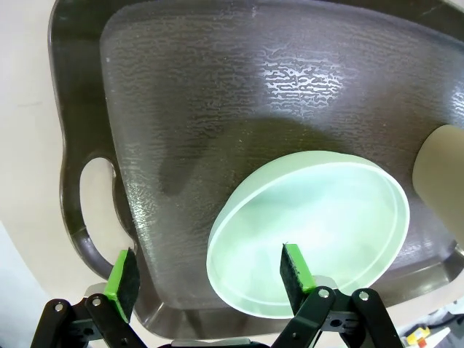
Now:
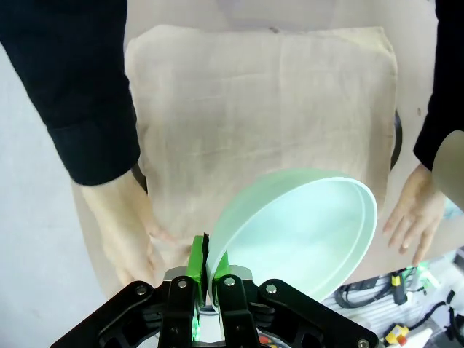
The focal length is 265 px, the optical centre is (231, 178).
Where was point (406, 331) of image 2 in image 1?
[427, 333]
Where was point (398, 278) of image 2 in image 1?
hidden
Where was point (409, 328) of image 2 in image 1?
[430, 328]
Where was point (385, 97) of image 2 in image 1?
out of view
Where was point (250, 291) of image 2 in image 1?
on the gripper
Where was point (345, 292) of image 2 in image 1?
hidden
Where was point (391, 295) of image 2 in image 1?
hidden
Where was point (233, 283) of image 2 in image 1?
on the gripper
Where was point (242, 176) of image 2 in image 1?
hidden
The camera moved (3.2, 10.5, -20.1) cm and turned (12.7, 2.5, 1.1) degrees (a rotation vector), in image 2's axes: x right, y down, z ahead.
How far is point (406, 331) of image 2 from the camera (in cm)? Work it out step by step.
Same point in image 1: (427, 333)
Lens distortion: too large to triangulate
Estimated depth ~ 77.0 cm
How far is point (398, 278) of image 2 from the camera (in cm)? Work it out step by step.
Same point in image 1: hidden, so can't triangulate
Estimated depth ~ 65.8 cm
